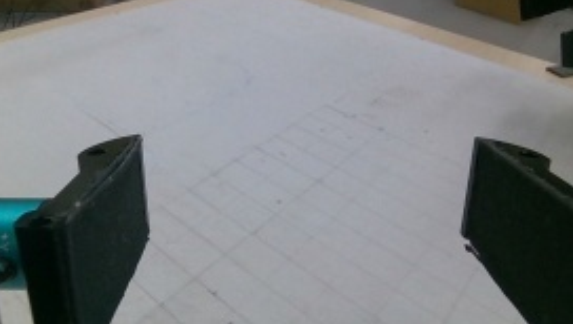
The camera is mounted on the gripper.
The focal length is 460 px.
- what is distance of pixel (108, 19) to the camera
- Maybe 44.6 centimetres.
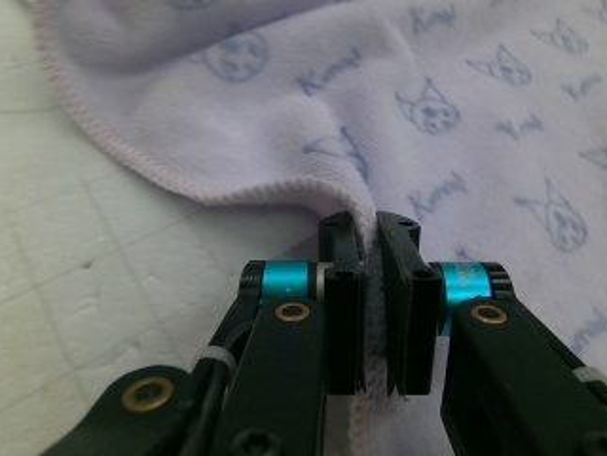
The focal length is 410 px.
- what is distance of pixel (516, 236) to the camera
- Maybe 11.7 centimetres.
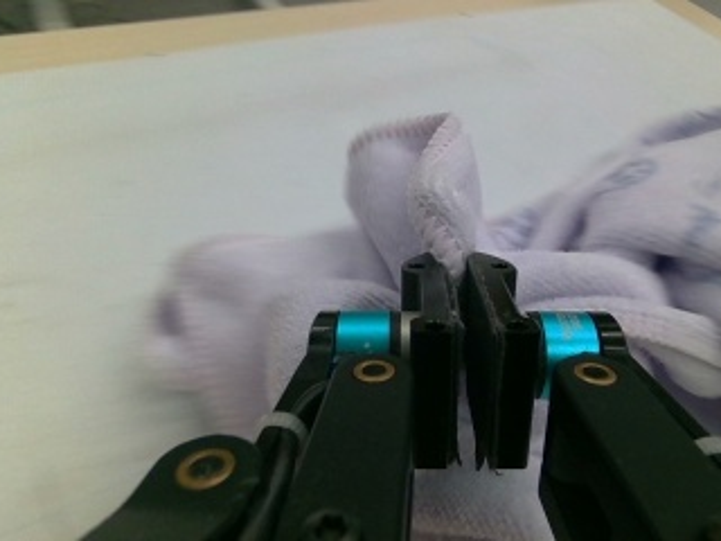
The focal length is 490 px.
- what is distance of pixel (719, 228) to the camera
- Maybe 13.2 centimetres.
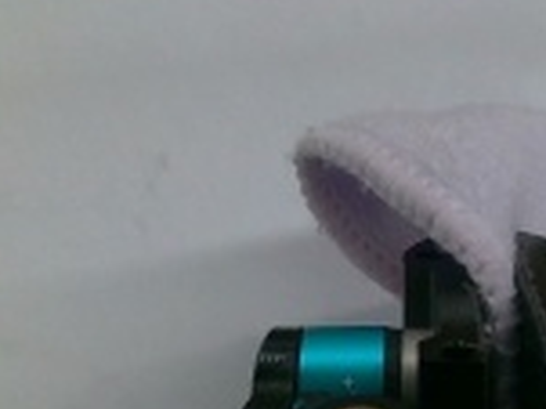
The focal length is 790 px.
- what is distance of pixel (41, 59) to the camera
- Maybe 19.4 centimetres.
